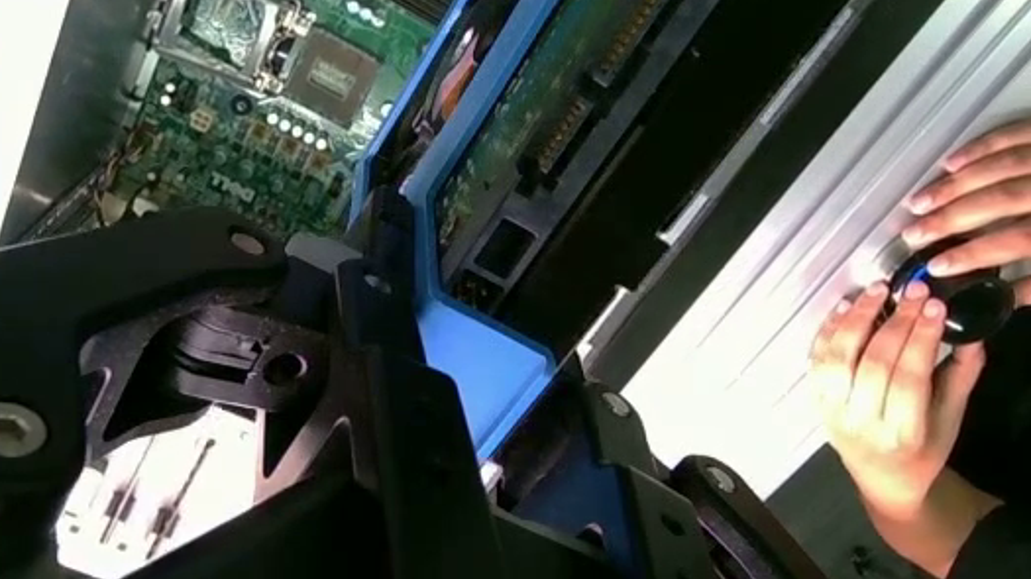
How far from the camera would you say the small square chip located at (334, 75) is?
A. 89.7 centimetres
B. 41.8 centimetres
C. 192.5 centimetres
B
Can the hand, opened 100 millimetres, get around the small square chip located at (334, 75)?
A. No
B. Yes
B
